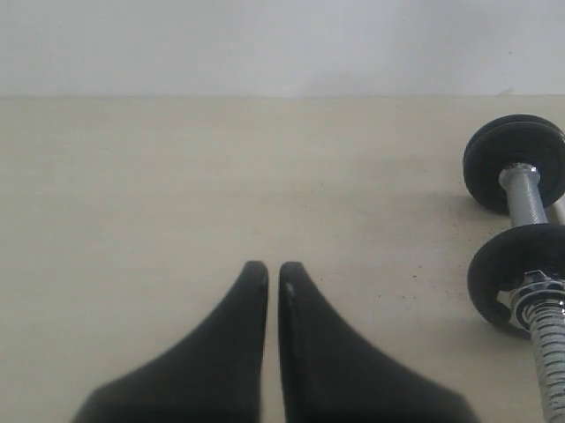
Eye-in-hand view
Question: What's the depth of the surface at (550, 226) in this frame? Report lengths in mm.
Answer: 284

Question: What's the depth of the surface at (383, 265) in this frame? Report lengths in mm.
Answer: 379

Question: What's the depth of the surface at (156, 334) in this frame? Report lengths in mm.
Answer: 322

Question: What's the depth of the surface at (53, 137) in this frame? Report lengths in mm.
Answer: 572

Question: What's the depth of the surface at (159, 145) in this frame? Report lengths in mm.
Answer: 552

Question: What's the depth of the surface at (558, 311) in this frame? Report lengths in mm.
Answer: 261

